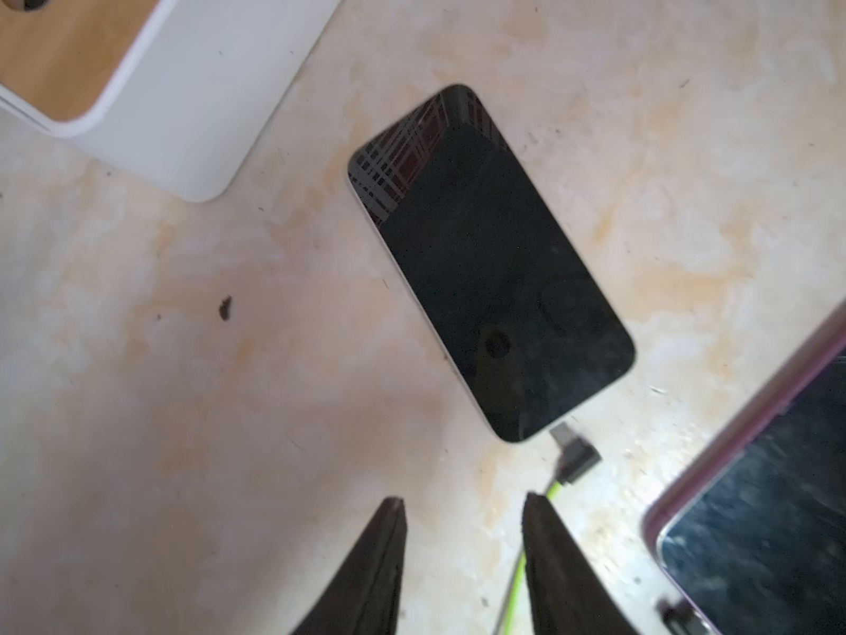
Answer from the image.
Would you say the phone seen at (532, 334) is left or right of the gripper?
right
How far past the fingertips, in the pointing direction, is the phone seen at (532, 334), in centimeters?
7.2
